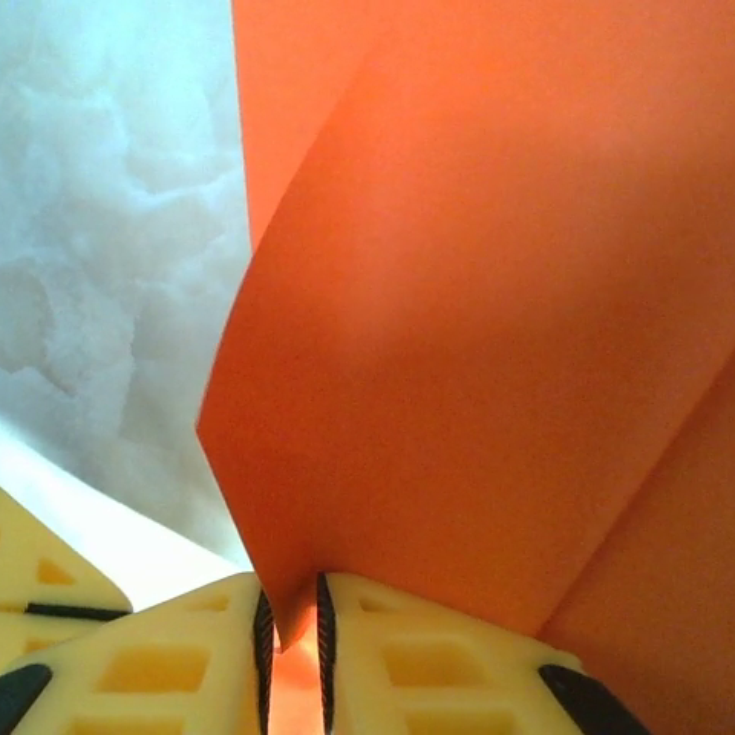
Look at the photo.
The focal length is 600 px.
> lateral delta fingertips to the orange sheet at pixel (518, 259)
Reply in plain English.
Something like 2.2cm right.
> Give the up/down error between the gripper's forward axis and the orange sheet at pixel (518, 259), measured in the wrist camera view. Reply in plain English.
5.7cm up.
